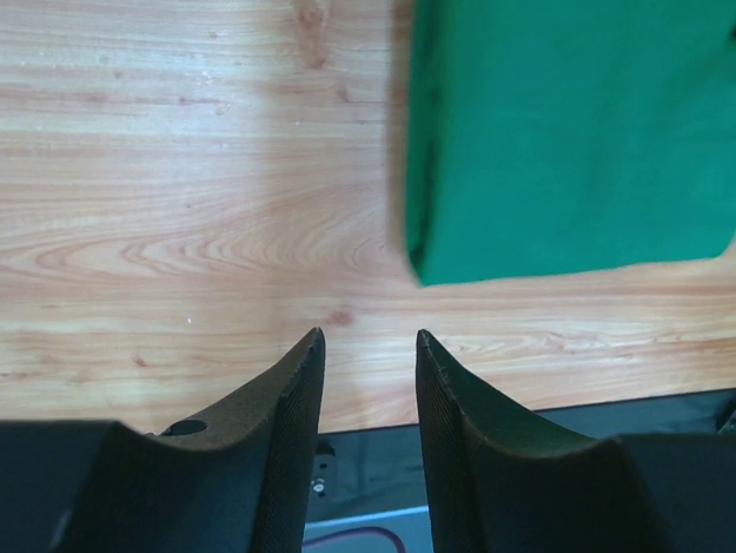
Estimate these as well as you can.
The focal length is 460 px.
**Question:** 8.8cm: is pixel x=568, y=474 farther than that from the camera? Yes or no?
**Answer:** No.

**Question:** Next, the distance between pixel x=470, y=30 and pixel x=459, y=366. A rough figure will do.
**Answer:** 18cm.

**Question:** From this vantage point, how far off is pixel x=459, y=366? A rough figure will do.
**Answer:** 11cm.

